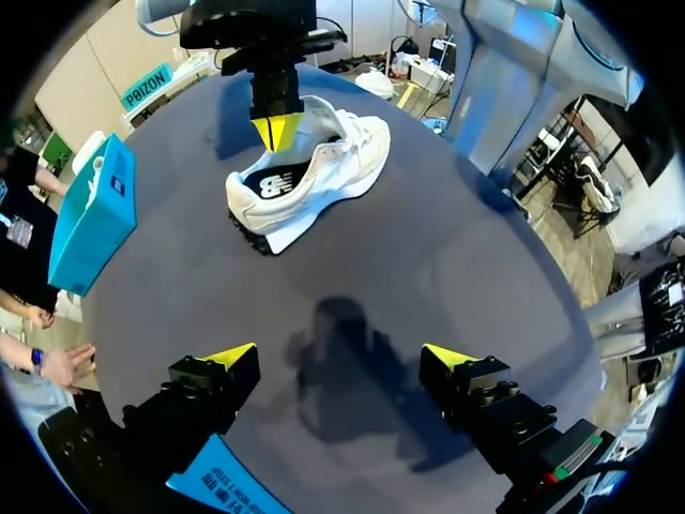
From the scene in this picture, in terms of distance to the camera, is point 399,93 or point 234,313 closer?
point 234,313

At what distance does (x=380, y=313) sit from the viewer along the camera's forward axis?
0.28m

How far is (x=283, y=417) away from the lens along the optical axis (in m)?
0.24

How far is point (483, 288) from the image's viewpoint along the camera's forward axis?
28.6 cm

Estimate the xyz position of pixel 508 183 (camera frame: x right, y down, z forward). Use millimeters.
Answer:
(832, -389, 843)

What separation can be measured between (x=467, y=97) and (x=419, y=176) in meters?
0.47

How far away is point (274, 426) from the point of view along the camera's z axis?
0.23 m

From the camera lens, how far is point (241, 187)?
214mm

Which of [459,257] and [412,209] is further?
[412,209]

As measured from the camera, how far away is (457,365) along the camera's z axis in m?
0.07

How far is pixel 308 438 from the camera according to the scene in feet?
0.75

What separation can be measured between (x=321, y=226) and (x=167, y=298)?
0.939 ft

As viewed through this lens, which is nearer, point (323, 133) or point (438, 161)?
point (323, 133)

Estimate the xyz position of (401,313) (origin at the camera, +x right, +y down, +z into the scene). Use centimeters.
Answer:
(7.9, 6.6, 28.1)

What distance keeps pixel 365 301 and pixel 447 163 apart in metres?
0.30

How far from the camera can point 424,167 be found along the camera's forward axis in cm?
35.8

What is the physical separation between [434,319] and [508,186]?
1.02 m

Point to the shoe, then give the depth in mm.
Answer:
(320, 171), 245 mm
